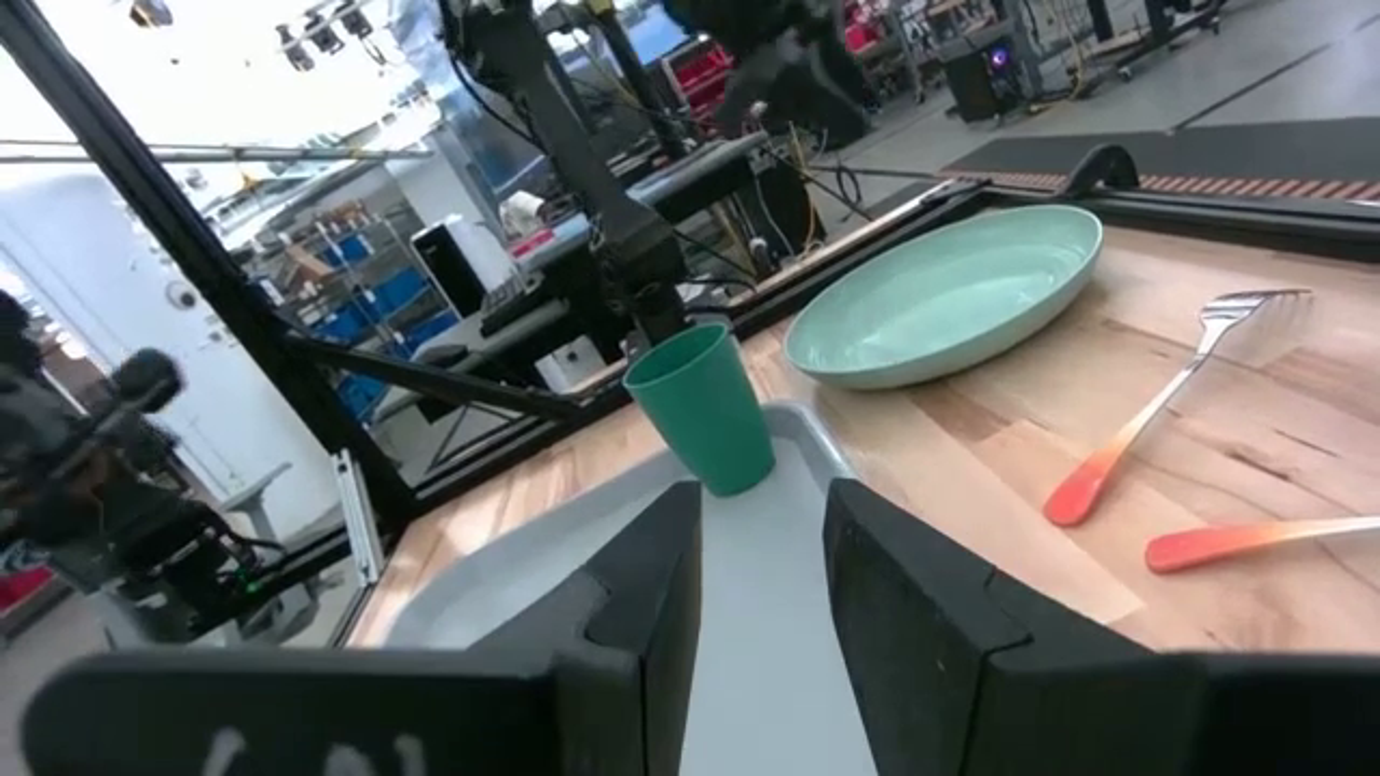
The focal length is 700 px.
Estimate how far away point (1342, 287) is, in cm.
36.9
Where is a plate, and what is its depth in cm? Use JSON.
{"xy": [964, 289], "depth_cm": 62.0}
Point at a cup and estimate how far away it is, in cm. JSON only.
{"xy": [686, 384], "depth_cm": 45.1}
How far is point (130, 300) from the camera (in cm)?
384.5
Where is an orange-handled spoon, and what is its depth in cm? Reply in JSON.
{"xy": [1180, 550], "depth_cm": 27.7}
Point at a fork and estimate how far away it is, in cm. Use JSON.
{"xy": [1230, 309], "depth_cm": 40.1}
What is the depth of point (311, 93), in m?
4.710
